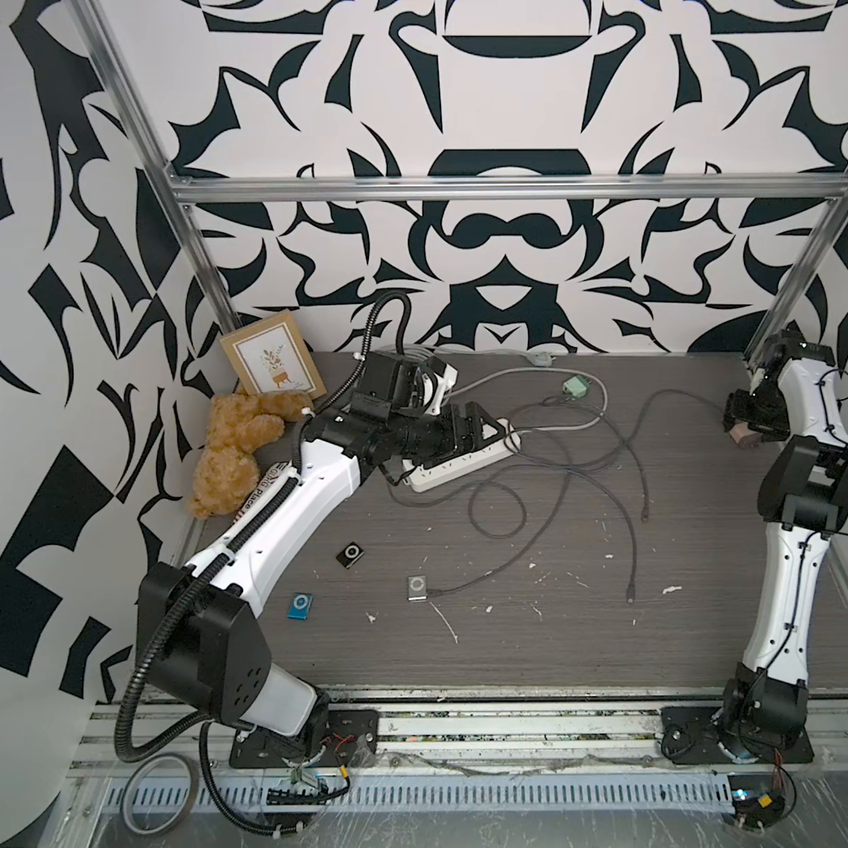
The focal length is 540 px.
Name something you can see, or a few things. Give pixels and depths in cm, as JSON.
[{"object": "dark usb cable yellow charger", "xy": [574, 469], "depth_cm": 103.0}, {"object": "framed plant picture", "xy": [270, 355], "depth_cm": 107.0}, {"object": "black mp3 player", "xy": [351, 553], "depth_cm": 91.8}, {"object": "tan teddy bear", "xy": [240, 425], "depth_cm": 98.8}, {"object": "blue mp3 player", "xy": [300, 604], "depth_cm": 86.7}]
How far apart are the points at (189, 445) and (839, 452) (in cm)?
108.3
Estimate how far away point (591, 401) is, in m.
1.154
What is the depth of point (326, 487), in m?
0.522
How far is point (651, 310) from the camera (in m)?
1.185
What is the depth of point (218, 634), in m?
0.408
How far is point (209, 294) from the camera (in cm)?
109.4
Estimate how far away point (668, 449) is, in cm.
107.5
